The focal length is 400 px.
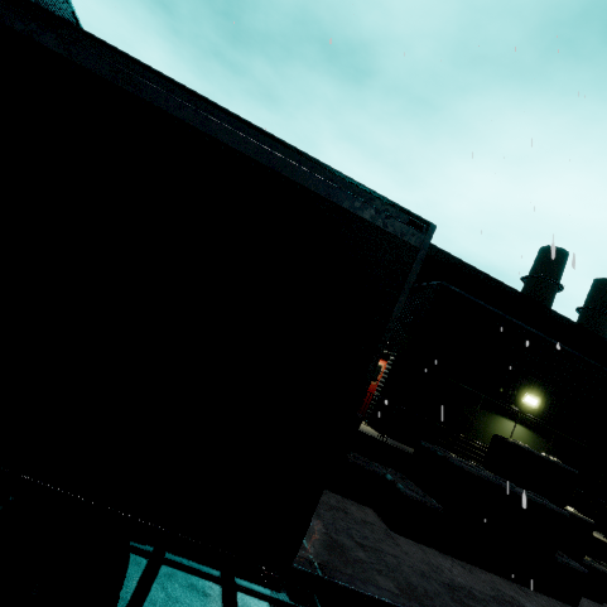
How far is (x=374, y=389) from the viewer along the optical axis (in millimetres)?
14555

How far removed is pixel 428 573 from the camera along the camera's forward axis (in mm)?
7292

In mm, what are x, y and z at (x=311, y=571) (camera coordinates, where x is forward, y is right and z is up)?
(5307, 77, -3437)

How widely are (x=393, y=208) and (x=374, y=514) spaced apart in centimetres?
819

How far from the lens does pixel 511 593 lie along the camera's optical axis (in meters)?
8.40

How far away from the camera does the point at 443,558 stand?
852 cm

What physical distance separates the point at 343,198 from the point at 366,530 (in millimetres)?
7163

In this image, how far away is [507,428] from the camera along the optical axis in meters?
13.8

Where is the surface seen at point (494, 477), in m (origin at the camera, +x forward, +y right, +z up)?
(9.76, 4.38, -4.01)

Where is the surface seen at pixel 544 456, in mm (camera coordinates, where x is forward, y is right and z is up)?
(10773, 6096, -3849)

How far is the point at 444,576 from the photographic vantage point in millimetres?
7562

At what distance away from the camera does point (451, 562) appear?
335 inches

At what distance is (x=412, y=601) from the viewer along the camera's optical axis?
5.88 meters

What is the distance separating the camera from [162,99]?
2.67 meters
